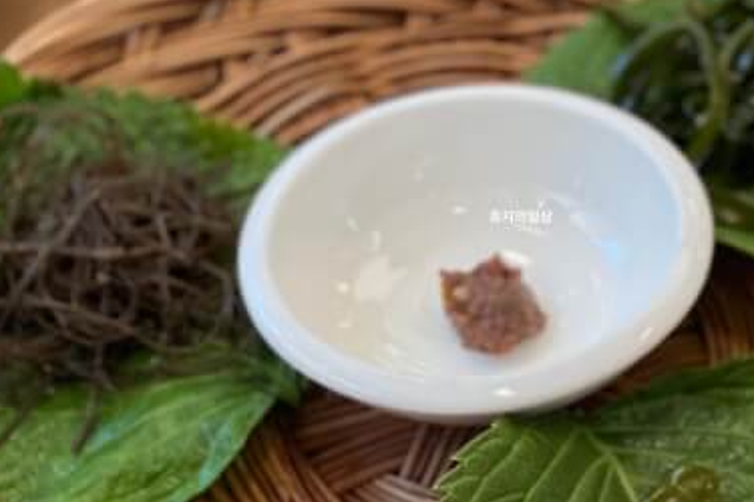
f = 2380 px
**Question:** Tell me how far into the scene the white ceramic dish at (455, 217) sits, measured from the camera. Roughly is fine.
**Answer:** 0.50 m

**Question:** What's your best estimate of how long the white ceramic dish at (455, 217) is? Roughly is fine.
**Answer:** 0.10 m

